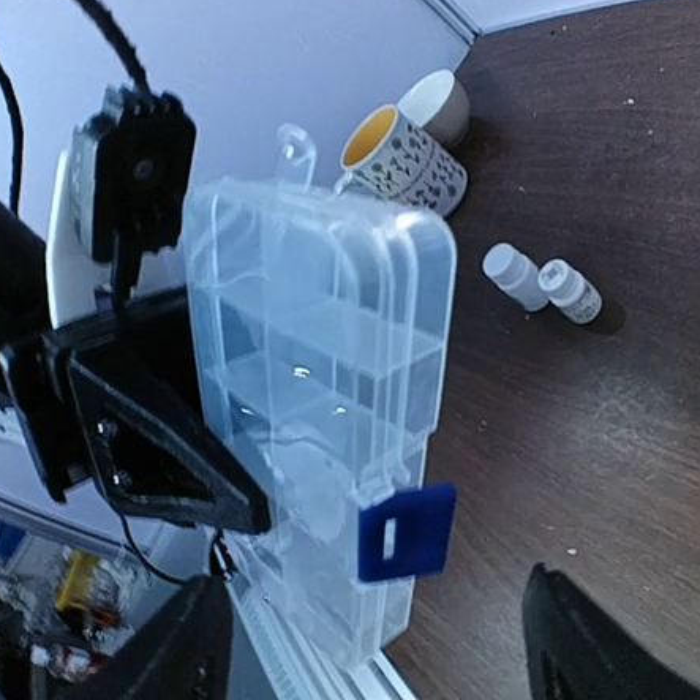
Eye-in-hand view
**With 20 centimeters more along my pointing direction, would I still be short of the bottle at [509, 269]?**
Yes.

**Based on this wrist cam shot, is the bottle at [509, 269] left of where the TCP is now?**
No.

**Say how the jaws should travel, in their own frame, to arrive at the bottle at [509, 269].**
Right by 10.3 centimeters / down by 3.7 centimeters / forward by 31.1 centimeters.

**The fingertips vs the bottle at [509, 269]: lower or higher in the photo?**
Lower.

